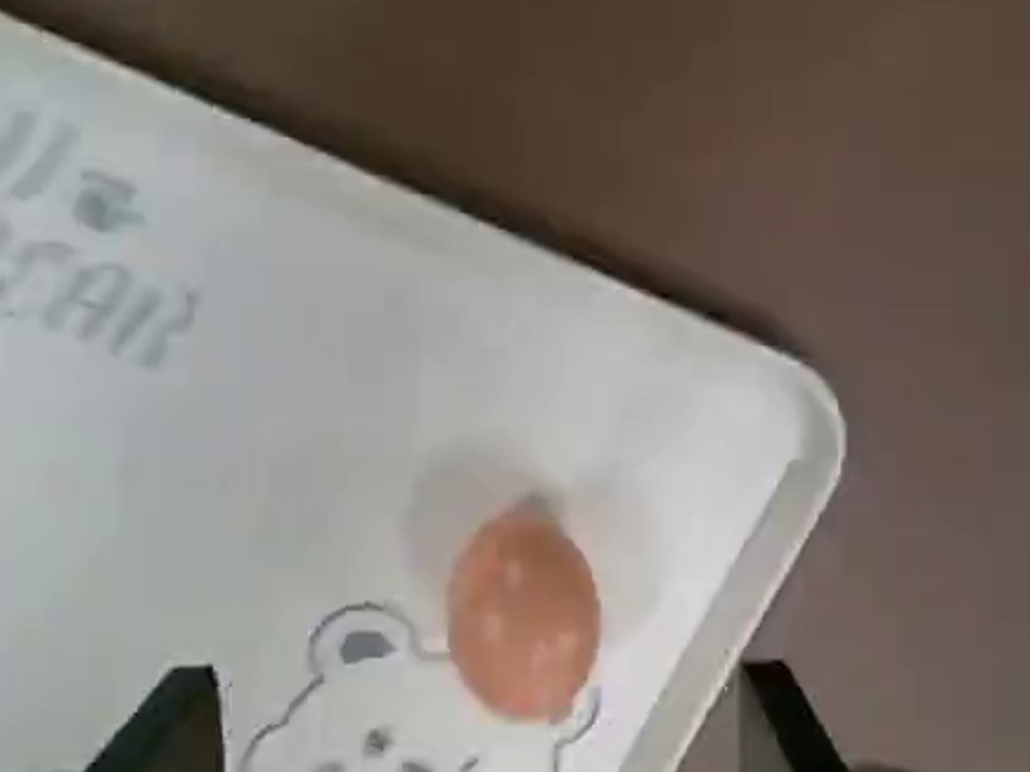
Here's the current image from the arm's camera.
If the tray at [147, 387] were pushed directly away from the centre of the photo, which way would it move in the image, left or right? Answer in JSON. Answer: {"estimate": "left"}
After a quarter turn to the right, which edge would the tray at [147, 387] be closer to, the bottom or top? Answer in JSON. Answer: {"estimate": "top"}
